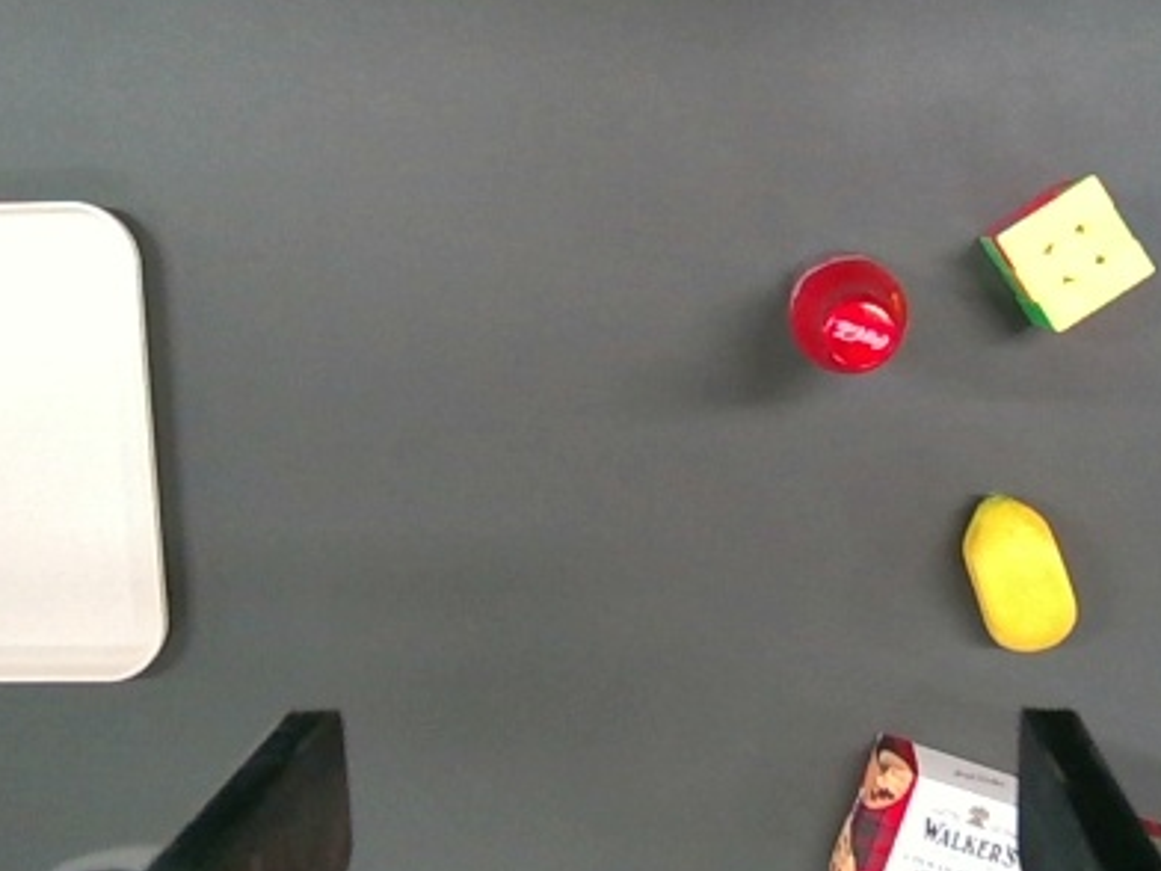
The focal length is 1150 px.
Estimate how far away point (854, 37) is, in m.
0.60
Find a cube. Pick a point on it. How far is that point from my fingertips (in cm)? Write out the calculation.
Where the fingertips would meet: pixel (671, 731), depth ≈ 15.5 cm
Cube: pixel (1067, 250), depth ≈ 55.2 cm
Forward = object depth - fingertip depth = 55.2 - 15.5 = 39.7 cm
Right of the fingertips ≈ 16.7 cm
Down from the fingertips ≈ -9.6 cm
Total distance = √(forward² + right² + down²) = √(39.7² + 16.7² + (-9.6)²) = 44.1 cm
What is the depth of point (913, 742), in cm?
63.4
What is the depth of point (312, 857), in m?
0.13
